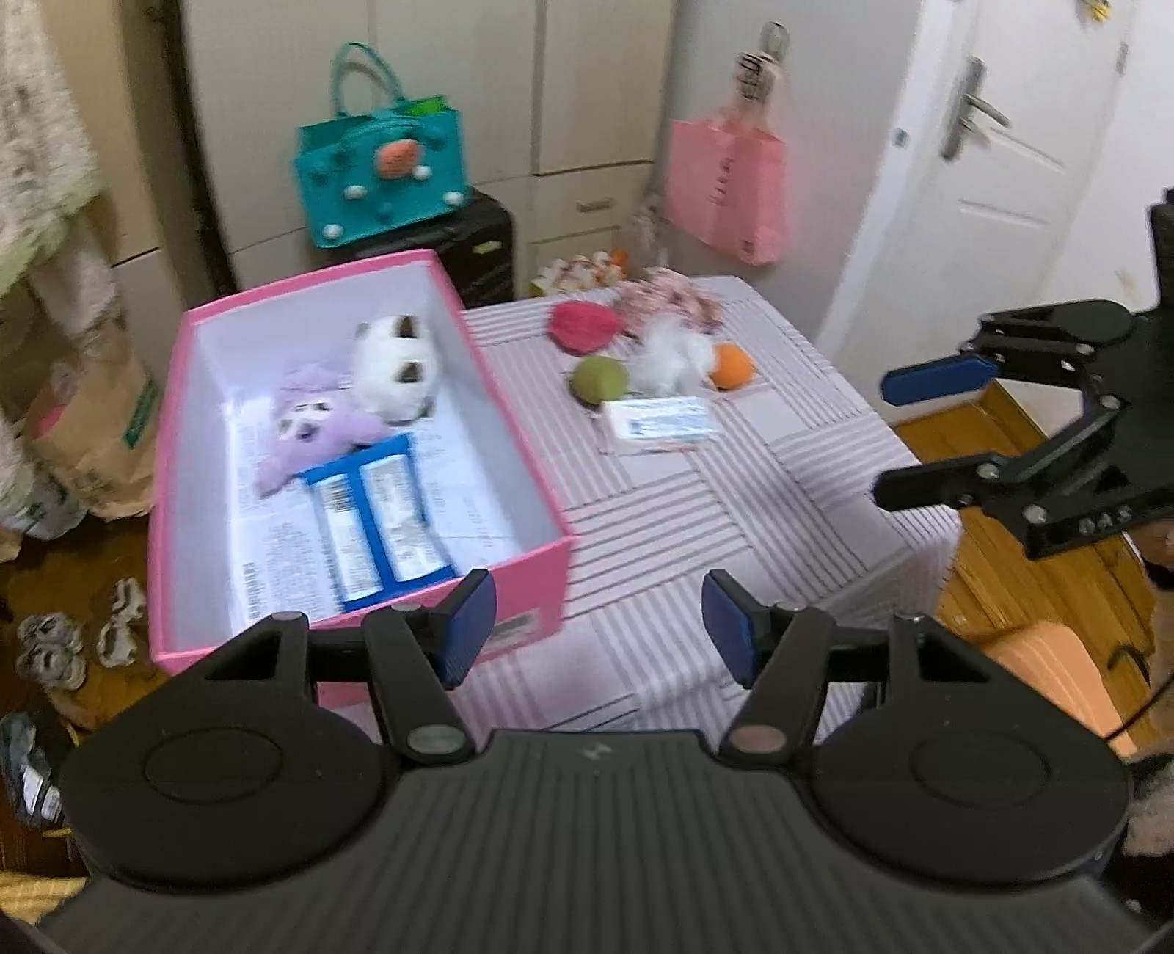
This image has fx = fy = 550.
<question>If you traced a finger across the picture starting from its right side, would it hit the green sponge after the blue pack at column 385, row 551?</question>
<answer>no</answer>
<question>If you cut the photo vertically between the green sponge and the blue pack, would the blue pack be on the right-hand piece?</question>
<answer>no</answer>
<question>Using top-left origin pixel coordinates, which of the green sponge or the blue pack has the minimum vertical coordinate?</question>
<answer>the green sponge</answer>
